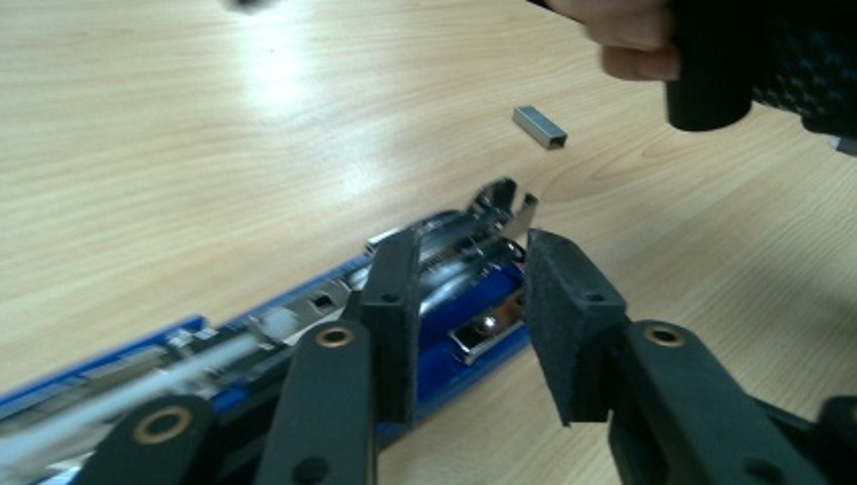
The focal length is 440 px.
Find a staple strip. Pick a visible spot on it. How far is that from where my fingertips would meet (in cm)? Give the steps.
Where the fingertips would meet: at (466, 271), depth: about 11.4 cm
Staple strip: at (540, 128), depth: about 24.4 cm
Ahead = object depth - fingertip depth = 24.4 - 11.4 = 13.0 cm
Right of the fingertips: about 5.3 cm
Down from the fingertips: about -7.1 cm
Straight-line distance = sqrt(ahead^2 + right^2 + down^2) = sqrt(13.0^2 + 5.3^2 + (-7.1)^2) = 15.7 cm
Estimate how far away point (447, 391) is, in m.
0.123
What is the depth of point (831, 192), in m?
0.242
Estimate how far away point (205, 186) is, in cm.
18.6
